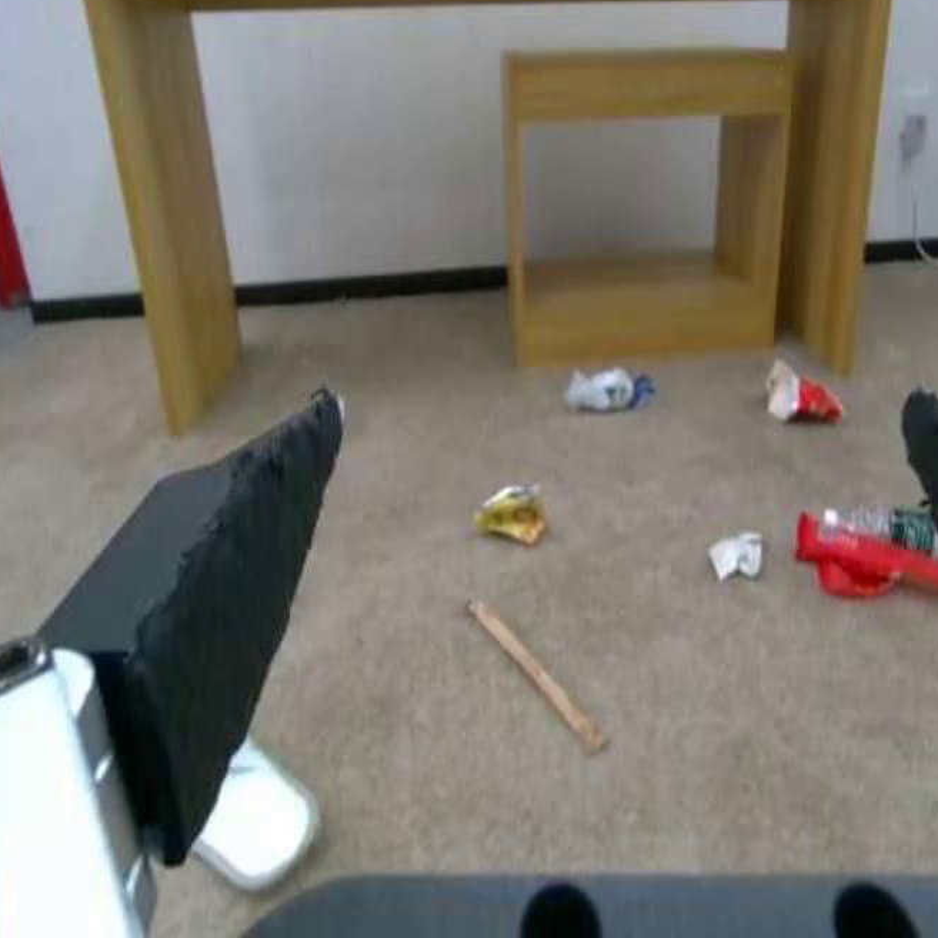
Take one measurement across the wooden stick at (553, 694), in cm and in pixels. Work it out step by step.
Real size ≈ 23.1 cm
Opposite edges: (473, 601), (600, 748)
Apparent size = sqrt((600 - 473)^2 + (748 - 601)^2) = 194 px
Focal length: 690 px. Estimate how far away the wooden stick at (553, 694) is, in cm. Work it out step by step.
Distance from the camera = focal length * real size / apparent size = 690 * 23.1 / 194 = 82.2 cm
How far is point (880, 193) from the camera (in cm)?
198.8
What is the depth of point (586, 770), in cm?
68.9
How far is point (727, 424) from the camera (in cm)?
126.2
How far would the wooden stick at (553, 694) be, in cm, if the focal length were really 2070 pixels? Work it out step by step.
Distance from the camera = focal length * real size / apparent size = 2070 * 23.1 / 194 = 246.5 cm
